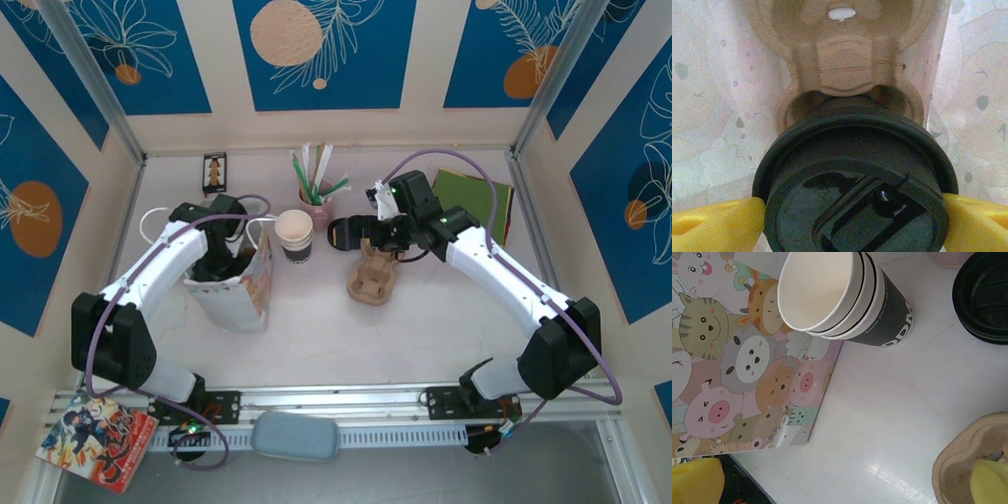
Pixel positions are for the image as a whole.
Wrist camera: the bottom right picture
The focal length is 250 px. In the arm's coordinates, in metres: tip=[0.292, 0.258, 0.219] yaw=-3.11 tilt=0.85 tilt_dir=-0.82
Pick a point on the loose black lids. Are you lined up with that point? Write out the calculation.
Loose black lids: pixel (1005, 288)
Going straight down, the gripper lands at: (952, 439)
Gap right in the picture ≈ 0.045 m
Gap up in the picture ≈ 0.134 m
Picture right, in the arm's axes = (cos(yaw), sin(yaw)) = (cos(-3.11), sin(-3.11)) = (-1.000, -0.032)
Picture up, in the arm's axes = (-sin(yaw), cos(yaw)) = (0.032, -1.000)
Move = gap right × picture right + gap up × picture up = 0.045 × (-1.000, -0.032) + 0.134 × (0.032, -1.000) = (-0.041, -0.135) m
New position = tip + move = (0.292, 0.258) + (-0.041, -0.135) = (0.251, 0.123) m
Distance to move = √((-0.041)² + (-0.135)²) = 0.141 m
Lined up (within 0.02 m)? 0.141 ≥ 0.02, so no
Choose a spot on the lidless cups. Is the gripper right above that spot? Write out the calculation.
Lidless cups: pixel (832, 285)
Going straight down, the gripper lands at: (952, 439)
Gap right in the picture ≈ -0.096 m
Gap up in the picture ≈ 0.151 m
Picture right, in the arm's axes = (cos(yaw), sin(yaw)) = (cos(-3.11), sin(-3.11)) = (-1.000, -0.032)
Picture up, in the arm's axes = (-sin(yaw), cos(yaw)) = (0.032, -1.000)
Move = gap right × picture right + gap up × picture up = -0.096 × (-1.000, -0.032) + 0.151 × (0.032, -1.000) = (0.101, -0.148) m
New position = tip + move = (0.292, 0.258) + (0.101, -0.148) = (0.393, 0.110) m
Distance to move = √(0.101² + (-0.148)²) = 0.179 m
Lined up (within 0.02 m)? 0.179 ≥ 0.02, so no
